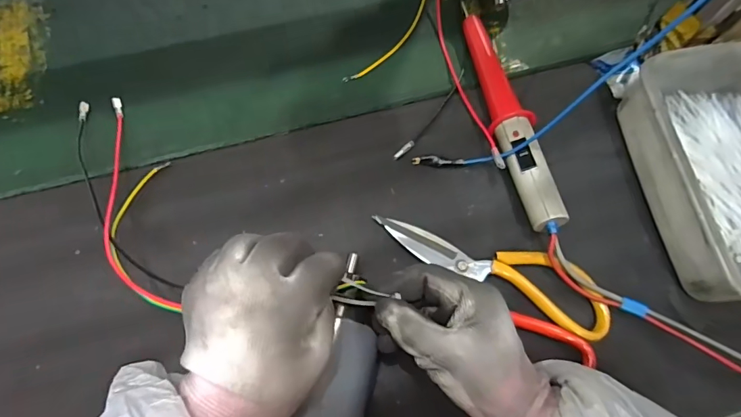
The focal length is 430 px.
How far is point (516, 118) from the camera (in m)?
0.405
